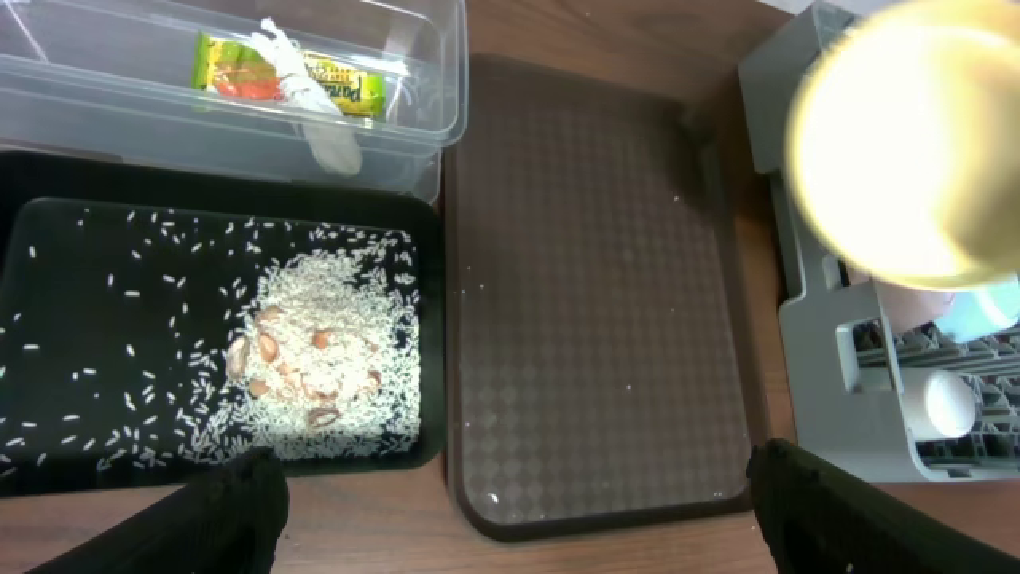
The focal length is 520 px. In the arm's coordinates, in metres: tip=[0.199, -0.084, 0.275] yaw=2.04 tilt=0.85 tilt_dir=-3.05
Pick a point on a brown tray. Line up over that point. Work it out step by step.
Brown tray: at (608, 405)
Spot straight below the gripper: (347, 460)
Error right in the picture ~ 0.201 m
Error up in the picture ~ 0.044 m
Picture right, in the arm's axes = (cos(yaw), sin(yaw)) = (cos(2.04), sin(2.04)) = (-0.452, 0.892)
Picture up, in the arm's axes = (-sin(yaw), cos(yaw)) = (-0.892, -0.452)
Move = error right * picture right + error up * picture up = 0.201 * (-0.452, 0.892) + 0.044 * (-0.892, -0.452) = (-0.130, 0.159) m
Goal = tip + move = (0.199, -0.084) + (-0.130, 0.159) = (0.069, 0.075) m
Length of the move = sqrt((-0.130)**2 + 0.159**2) = 0.205 m
Lined up before the move (within 0.02 m)? 0.205 >= 0.02, so no
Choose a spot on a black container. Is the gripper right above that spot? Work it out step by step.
Black container: at (43, 177)
Spot straight below the gripper: (347, 460)
Error right in the picture ~ -0.194 m
Error up in the picture ~ 0.159 m
Picture right, in the arm's axes = (cos(yaw), sin(yaw)) = (cos(2.04), sin(2.04)) = (-0.452, 0.892)
Picture up, in the arm's axes = (-sin(yaw), cos(yaw)) = (-0.892, -0.452)
Move = error right * picture right + error up * picture up = -0.194 * (-0.452, 0.892) + 0.159 * (-0.892, -0.452) = (-0.054, -0.245) m
Goal = tip + move = (0.199, -0.084) + (-0.054, -0.245) = (0.145, -0.329) m
Length of the move = sqrt((-0.054)**2 + (-0.245)**2) = 0.251 m
Lined up (within 0.02 m)? 0.251 >= 0.02, so no
